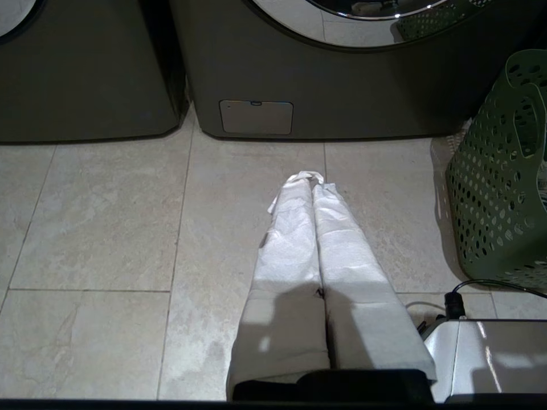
Q: Of the spot at (18, 29) and the spot at (134, 118), which has the smaller depth?
A: The spot at (18, 29).
Q: Find the basket and give the pixel.
A: (488, 188)
